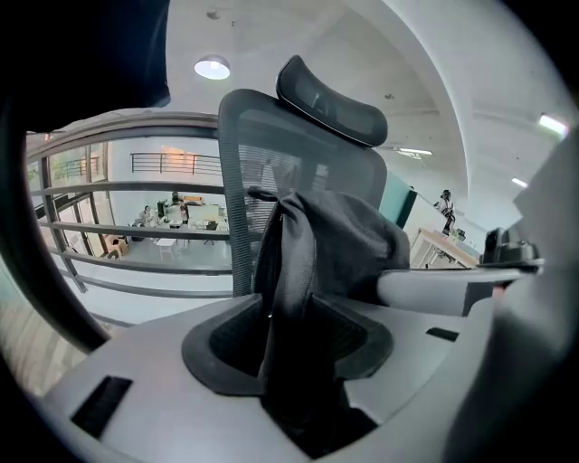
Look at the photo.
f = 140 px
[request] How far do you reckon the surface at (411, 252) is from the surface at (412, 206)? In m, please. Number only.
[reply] 0.535
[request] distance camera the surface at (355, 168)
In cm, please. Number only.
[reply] 35.0
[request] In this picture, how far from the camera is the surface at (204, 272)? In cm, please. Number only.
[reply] 51.8
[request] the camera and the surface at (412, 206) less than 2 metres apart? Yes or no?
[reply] Yes.
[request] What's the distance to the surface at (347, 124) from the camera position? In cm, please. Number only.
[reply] 29.9
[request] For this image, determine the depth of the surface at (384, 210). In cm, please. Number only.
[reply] 63.6
